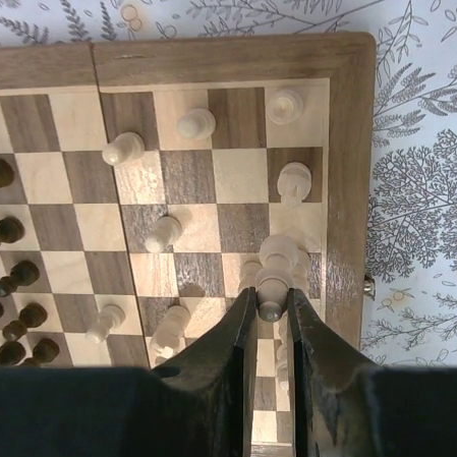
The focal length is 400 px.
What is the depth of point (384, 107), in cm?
22.4
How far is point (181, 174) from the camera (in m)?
0.22
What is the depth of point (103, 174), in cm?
22.8
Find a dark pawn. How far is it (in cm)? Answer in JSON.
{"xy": [24, 272], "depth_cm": 24.9}
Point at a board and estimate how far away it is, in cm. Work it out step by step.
Location: (86, 213)
Opposite edges: (156, 42), (164, 313)
Size in the image = √((164 - 156)² + (313 - 42)²) = 271 px
Real size ≈ 15.8 cm
Depth = focal length · real size / size in the image = 400 · 15.8 / 271 = 23.3 cm
